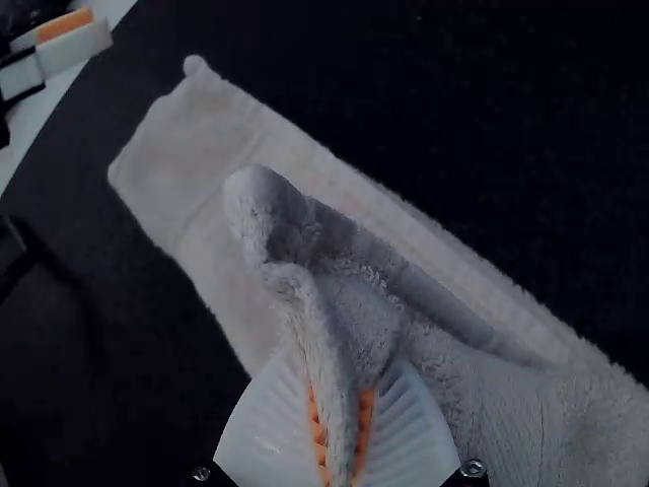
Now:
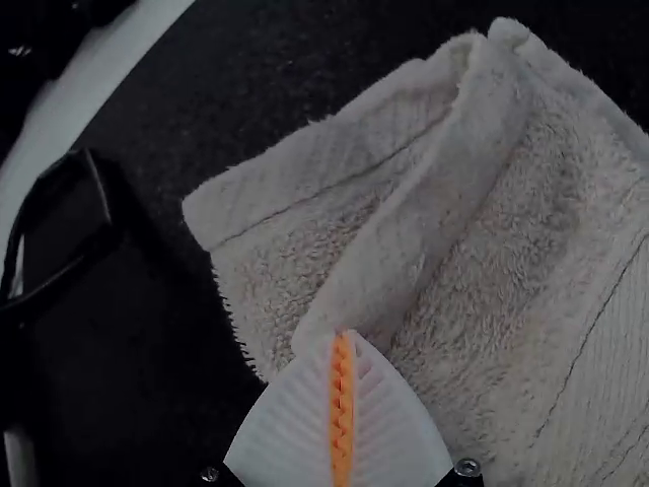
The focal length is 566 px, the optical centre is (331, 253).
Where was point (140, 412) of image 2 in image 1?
[57, 364]
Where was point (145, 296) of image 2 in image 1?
[53, 295]
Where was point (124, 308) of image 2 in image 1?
[41, 308]
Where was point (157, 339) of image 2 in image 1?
[63, 316]
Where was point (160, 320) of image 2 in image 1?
[64, 304]
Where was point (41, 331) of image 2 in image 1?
out of view
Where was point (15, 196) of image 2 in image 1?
out of view
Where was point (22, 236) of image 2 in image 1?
out of view
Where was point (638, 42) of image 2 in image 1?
[306, 74]
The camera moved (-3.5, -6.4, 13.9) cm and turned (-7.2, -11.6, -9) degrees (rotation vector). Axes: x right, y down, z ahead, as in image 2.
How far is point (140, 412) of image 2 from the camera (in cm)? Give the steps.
Same point in image 1: (57, 364)
Lens distortion: too large to triangulate
Depth by eye: about 23.0 cm
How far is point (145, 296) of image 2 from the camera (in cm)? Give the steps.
Same point in image 1: (53, 295)
Lens distortion: too large to triangulate
Depth by eye: about 25.6 cm
